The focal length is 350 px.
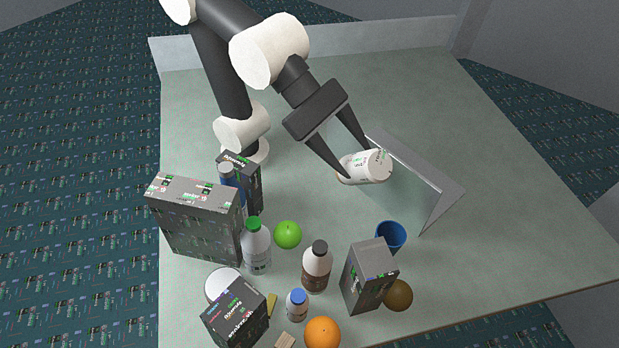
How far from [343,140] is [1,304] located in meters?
1.733

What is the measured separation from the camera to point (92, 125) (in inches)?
90.23

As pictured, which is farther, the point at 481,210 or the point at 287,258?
the point at 481,210

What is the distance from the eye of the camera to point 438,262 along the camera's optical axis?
32.96 inches

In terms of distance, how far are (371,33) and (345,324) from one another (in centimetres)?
104.2

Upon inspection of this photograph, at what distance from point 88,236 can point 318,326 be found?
63.18 inches

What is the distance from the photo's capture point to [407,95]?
4.046 feet

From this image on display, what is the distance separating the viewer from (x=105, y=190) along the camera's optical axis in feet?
6.494

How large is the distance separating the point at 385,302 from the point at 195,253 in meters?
0.424

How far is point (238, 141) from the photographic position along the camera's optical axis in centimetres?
86.8

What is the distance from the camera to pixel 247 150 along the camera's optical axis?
94.6cm

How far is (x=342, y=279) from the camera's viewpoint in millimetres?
750

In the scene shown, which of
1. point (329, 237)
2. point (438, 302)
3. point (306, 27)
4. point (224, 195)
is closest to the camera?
point (224, 195)

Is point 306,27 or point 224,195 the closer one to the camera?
point 224,195

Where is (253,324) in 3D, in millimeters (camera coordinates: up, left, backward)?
(-260, 98, -613)

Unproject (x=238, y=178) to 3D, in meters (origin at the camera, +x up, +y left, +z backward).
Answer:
(-0.010, 0.155, -0.777)

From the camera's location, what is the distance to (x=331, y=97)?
27.11 inches

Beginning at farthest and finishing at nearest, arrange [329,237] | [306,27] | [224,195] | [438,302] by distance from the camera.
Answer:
[306,27] → [329,237] → [438,302] → [224,195]

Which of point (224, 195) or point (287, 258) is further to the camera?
point (287, 258)

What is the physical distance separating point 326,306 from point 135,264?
131.0cm

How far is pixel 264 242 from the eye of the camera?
2.291ft

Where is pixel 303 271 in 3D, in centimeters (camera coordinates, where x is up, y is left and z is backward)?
(-19.6, 1.2, -71.4)

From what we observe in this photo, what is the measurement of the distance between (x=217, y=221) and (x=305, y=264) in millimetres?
187
